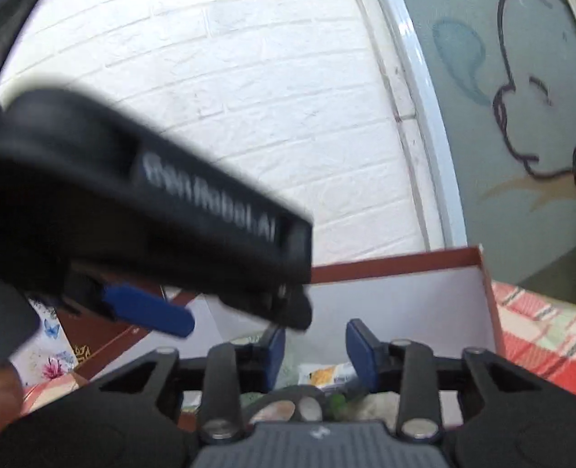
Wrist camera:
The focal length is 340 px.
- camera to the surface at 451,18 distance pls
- I'd say 0.580 meters.
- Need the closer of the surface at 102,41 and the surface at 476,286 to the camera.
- The surface at 476,286 is closer.
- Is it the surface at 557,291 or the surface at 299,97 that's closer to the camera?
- The surface at 299,97 is in front.
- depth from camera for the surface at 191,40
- Somewhere near 0.507 meters.
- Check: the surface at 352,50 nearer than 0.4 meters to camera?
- No
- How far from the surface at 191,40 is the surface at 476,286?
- Best guess: 0.568 meters.
